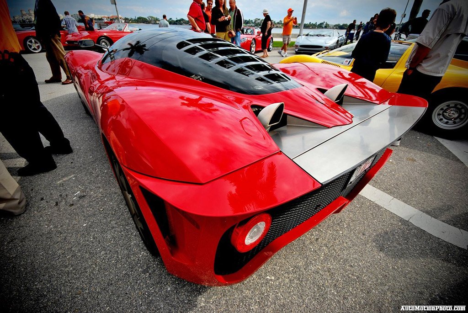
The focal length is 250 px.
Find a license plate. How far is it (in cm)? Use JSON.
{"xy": [361, 169], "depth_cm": 142.2}
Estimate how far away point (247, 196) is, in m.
0.917
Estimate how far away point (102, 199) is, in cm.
193.4
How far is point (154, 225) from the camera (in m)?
1.132
